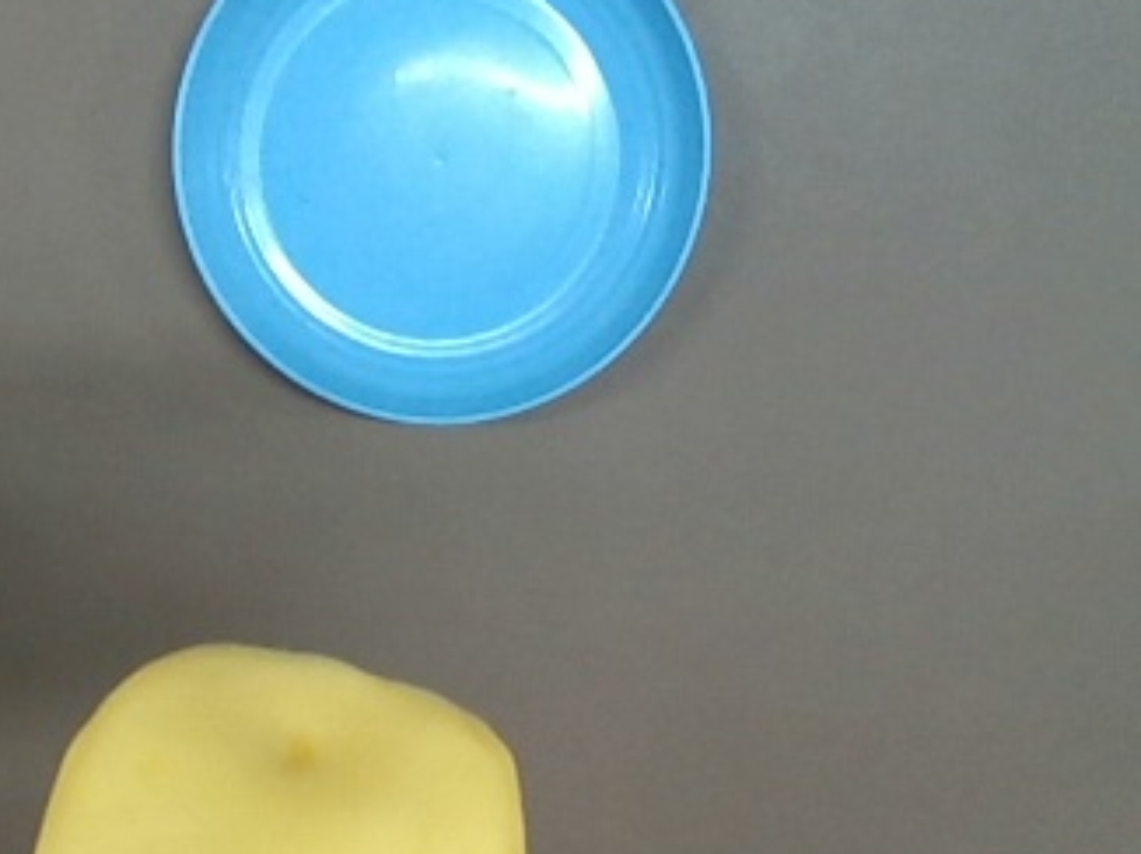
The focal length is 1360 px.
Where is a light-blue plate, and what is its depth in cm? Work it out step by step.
Position in the image: (446, 124)
Edge pixels: (176, 147), (708, 147)
Size in pixels = 708 - 176 = 532 px
Actual size ≈ 19.5 cm
Distance = focal length * actual size / size in pixels = 1360 * 19.5 / 532 = 49.8 cm
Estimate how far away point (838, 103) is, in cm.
50.7
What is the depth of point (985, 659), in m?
0.56
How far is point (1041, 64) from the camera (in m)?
0.50
